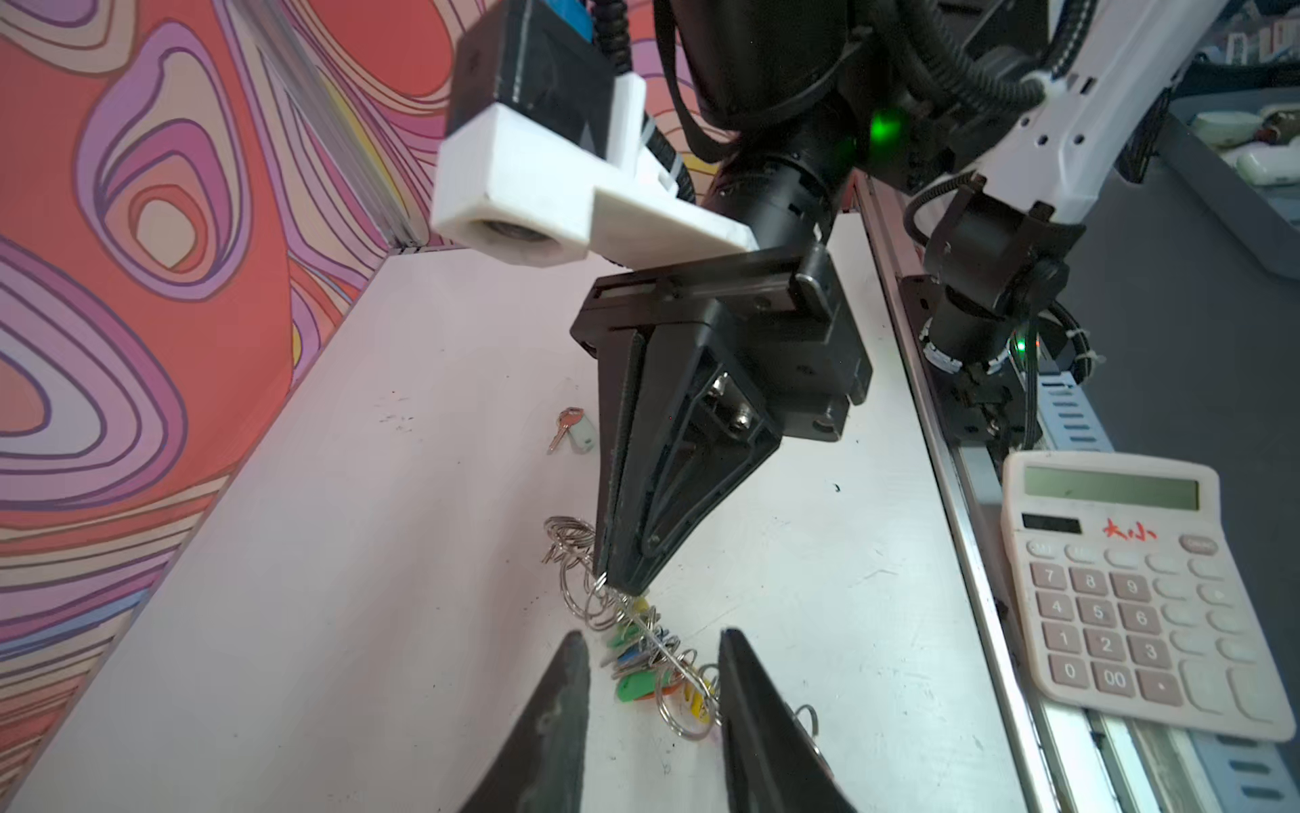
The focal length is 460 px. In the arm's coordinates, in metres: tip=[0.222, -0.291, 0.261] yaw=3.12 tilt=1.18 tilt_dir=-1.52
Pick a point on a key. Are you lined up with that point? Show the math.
Key: pixel (566, 416)
Where the gripper would land if lowered vertically: (721, 760)
Gap right in the image ≈ -0.132 m
Gap up in the image ≈ 0.269 m
Image right, in the arm's axes = (cos(yaw), sin(yaw)) = (cos(3.12), sin(3.12)) = (-1.000, 0.022)
Image up, in the arm's axes = (-sin(yaw), cos(yaw)) = (-0.022, -1.000)
Move = gap right × image right + gap up × image up = -0.132 × (-1.000, 0.022) + 0.269 × (-0.022, -1.000) = (0.126, -0.272) m
Goal = tip + move = (0.222, -0.291) + (0.126, -0.272) = (0.348, -0.563) m
Length of the move = √(0.126² + (-0.272)²) = 0.300 m
Lined up (within 0.02 m)? 0.300 ≥ 0.02, so no
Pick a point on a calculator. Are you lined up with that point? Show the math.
Calculator: pixel (1144, 636)
Where the gripper would land if lowered vertically: (721, 760)
Gap right in the image ≈ 0.259 m
Gap up in the image ≈ 0.051 m
Image right, in the arm's axes = (cos(yaw), sin(yaw)) = (cos(3.12), sin(3.12)) = (-1.000, 0.022)
Image up, in the arm's axes = (-sin(yaw), cos(yaw)) = (-0.022, -1.000)
Move = gap right × image right + gap up × image up = 0.259 × (-1.000, 0.022) + 0.051 × (-0.022, -1.000) = (-0.260, -0.045) m
Goal = tip + move = (0.222, -0.291) + (-0.260, -0.045) = (-0.038, -0.336) m
Length of the move = √((-0.260)² + (-0.045)²) = 0.264 m
Lined up (within 0.02 m)? 0.264 ≥ 0.02, so no
